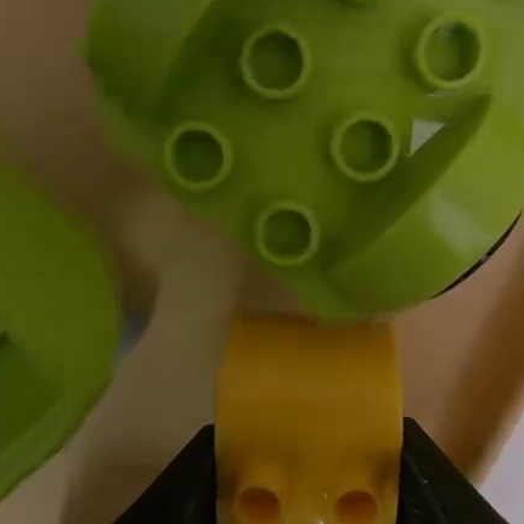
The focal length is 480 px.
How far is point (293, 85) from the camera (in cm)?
6.1
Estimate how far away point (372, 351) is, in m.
0.084
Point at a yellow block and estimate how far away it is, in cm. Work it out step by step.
Location: (309, 373)
Endpoints: (215, 439), (401, 439)
Apparent size = 401 - 215 = 186 px
Physical size ≈ 3.1 cm
Distance from the camera = focal length × physical size / apparent size = 480 × 3.1 / 186 = 8.0 cm
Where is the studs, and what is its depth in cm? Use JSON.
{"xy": [358, 510], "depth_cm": 7.8}
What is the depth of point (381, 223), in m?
0.065
